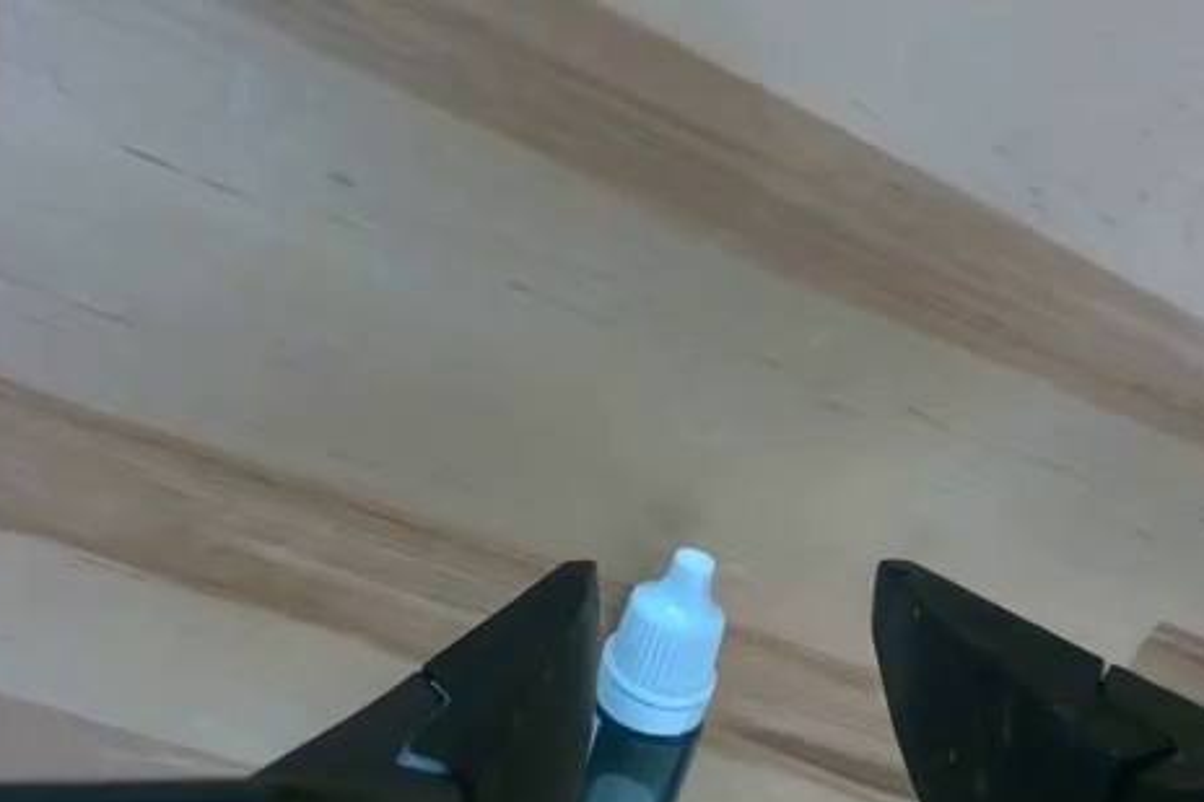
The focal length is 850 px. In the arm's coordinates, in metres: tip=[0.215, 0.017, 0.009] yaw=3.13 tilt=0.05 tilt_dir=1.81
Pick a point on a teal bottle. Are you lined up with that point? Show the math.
Teal bottle: at (637, 715)
Where the gripper would land: (743, 526)
Error right in the picture ≈ -0.016 m
Error up in the picture ≈ -0.020 m
Picture right, in the arm's axes = (cos(yaw), sin(yaw)) = (cos(3.13), sin(3.13)) = (-1.000, 0.012)
Picture up, in the arm's axes = (-sin(yaw), cos(yaw)) = (-0.012, -1.000)
Move = error right * picture right + error up * picture up = -0.016 * (-1.000, 0.012) + (-0.020) * (-0.012, -1.000) = (0.016, 0.020) m
Goal = tip + move = (0.215, 0.017) + (0.016, 0.020) = (0.231, 0.037) m
Length of the move = sqrt(0.016^2 + 0.020^2) = 0.026 m
Lined up (within 0.02 m)? 0.026 >= 0.02, so no
